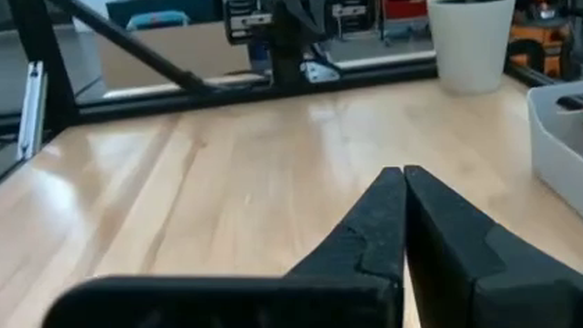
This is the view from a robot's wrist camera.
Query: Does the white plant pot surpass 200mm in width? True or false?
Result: False.
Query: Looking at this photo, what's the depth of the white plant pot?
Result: 638mm.
